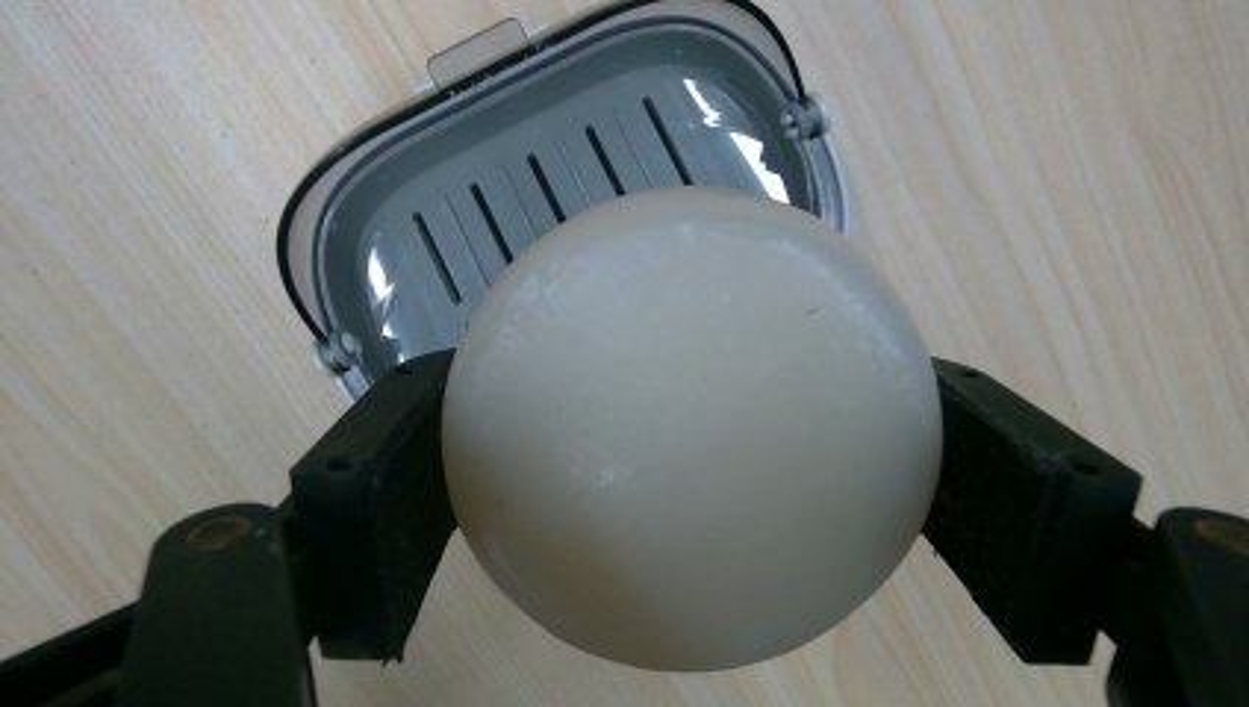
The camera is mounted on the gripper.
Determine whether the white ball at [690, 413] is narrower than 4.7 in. Yes
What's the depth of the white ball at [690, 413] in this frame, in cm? About 7.5 cm
